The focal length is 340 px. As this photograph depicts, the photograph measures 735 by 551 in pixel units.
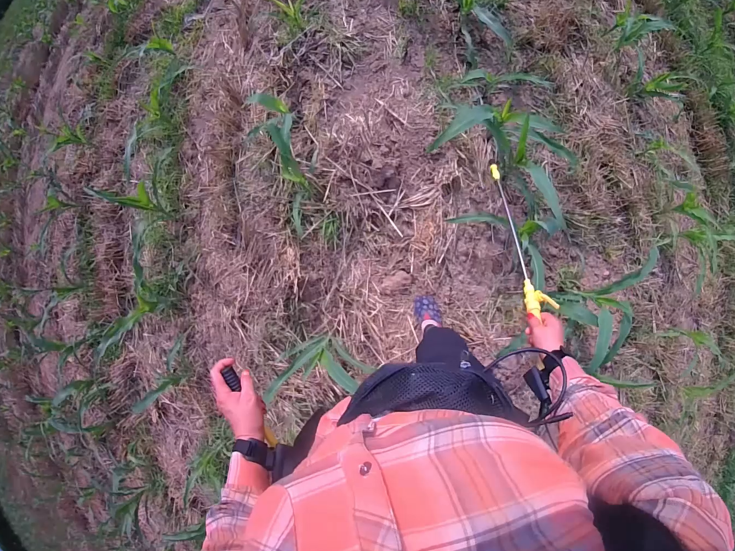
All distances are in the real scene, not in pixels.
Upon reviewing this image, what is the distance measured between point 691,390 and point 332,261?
1722 millimetres

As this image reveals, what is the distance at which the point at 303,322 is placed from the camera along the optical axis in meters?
1.266

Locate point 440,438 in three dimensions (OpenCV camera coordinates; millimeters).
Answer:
(53, 128, 237)

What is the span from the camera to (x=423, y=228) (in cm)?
119.4

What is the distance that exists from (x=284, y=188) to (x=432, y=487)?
119.3cm

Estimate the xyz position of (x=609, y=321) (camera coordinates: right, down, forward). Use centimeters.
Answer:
(68.5, 14.0, 77.6)

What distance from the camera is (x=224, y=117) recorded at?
124.5cm

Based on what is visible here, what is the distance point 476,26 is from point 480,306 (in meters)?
1.274

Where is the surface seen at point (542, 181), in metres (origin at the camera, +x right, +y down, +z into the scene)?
(0.498, -0.272, 0.850)

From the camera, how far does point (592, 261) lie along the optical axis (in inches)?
44.24

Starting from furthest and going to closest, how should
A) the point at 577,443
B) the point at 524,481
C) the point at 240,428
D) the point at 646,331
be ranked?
1. the point at 646,331
2. the point at 240,428
3. the point at 577,443
4. the point at 524,481

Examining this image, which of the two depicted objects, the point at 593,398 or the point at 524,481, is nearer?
the point at 524,481

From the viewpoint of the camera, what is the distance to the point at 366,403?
0.387 m

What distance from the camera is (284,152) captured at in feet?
3.200

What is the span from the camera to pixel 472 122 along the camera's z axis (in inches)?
32.73

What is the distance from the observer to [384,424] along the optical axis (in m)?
0.315

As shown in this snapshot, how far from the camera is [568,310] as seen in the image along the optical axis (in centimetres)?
98.1

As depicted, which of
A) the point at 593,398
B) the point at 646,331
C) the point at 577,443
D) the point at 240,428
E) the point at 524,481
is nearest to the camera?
the point at 524,481

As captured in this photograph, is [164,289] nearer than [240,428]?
No

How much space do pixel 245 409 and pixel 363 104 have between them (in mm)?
1198

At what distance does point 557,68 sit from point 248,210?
138.7cm

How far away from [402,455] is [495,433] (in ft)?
0.250

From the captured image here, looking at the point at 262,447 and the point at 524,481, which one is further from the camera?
the point at 262,447
